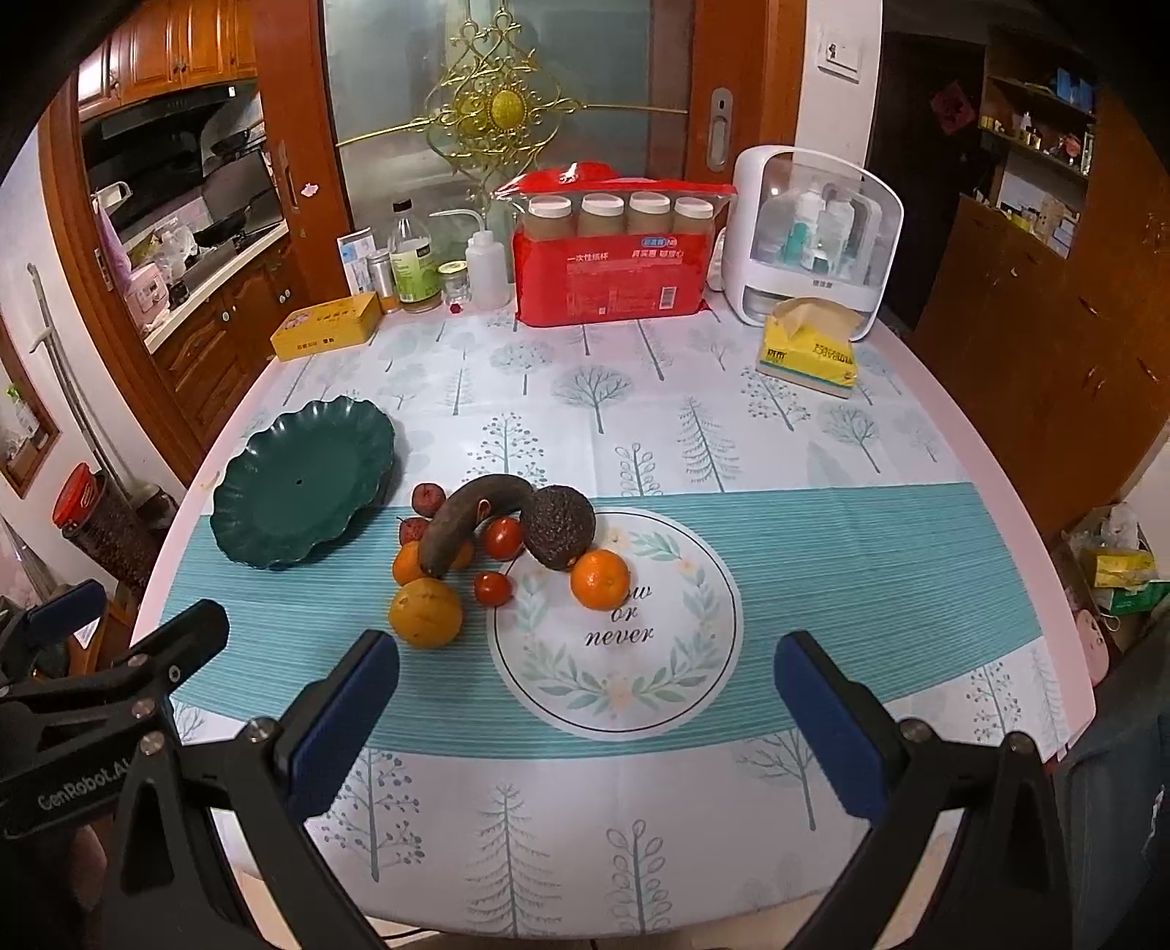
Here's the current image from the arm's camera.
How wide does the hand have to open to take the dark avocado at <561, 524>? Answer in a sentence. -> That'd be about 2.4 in.
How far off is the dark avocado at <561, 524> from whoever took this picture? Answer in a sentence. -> The depth is 13.0 in.
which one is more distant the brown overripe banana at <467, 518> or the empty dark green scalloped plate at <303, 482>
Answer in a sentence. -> The empty dark green scalloped plate is further.
